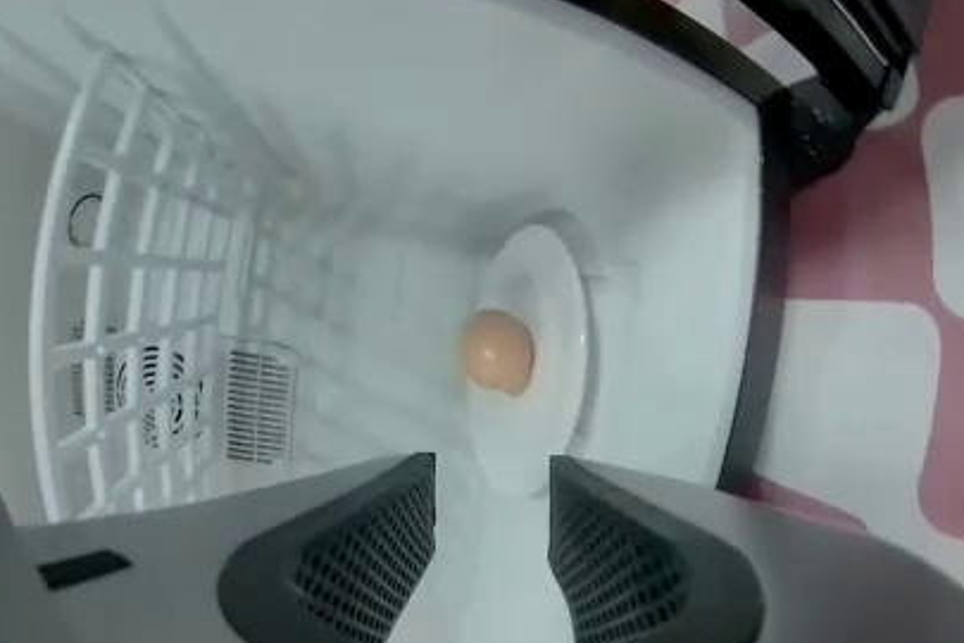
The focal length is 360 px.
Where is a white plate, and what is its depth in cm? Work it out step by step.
Position in the image: (529, 279)
Opposite edges: (512, 494), (547, 229)
Span in pixels = sqrt((547 - 512)^2 + (494 - 229)^2) = 267 px
Real span ≈ 14.6 cm
Distance from the camera = focal length * real span / span in pixels = 360 * 14.6 / 267 = 19.7 cm
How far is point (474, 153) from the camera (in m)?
0.16
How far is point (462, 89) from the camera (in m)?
0.11
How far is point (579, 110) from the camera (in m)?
0.11
